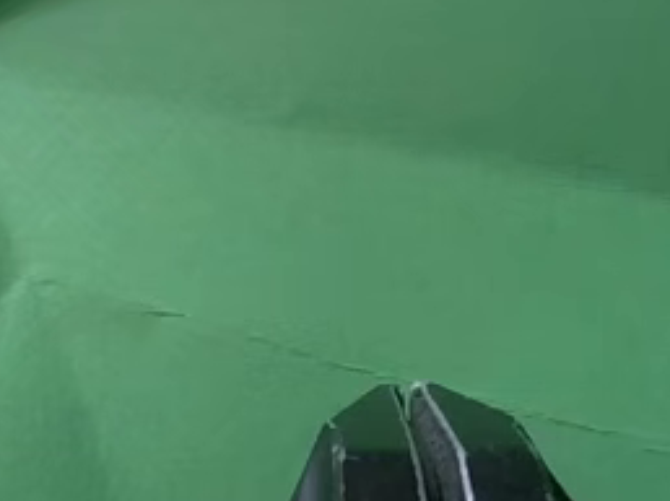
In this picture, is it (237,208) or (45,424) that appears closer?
(45,424)

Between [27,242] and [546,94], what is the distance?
0.067m

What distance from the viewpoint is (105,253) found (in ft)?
0.405

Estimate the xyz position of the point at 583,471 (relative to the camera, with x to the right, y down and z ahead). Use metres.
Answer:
(0.024, 0.022, 0.100)

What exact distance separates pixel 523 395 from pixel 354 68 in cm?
5.4

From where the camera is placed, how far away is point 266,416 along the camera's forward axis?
10.7 centimetres

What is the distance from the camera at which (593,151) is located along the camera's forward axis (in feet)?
0.419

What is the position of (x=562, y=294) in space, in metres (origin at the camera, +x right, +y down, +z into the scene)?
(0.025, 0.005, 0.115)

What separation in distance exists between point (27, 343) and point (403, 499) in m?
0.059

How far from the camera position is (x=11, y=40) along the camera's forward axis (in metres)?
0.149

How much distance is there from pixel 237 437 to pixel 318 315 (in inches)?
0.72

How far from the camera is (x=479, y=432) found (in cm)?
7.9

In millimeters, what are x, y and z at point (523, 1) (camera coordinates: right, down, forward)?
(25, -32, 138)

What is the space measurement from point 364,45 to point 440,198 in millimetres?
27

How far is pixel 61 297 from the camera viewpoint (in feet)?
0.390

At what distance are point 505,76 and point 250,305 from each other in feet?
0.149

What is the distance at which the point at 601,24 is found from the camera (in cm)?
13.4

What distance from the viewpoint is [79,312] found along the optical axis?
0.117m

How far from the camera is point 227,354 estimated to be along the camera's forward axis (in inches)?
4.44

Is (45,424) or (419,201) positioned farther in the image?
(419,201)
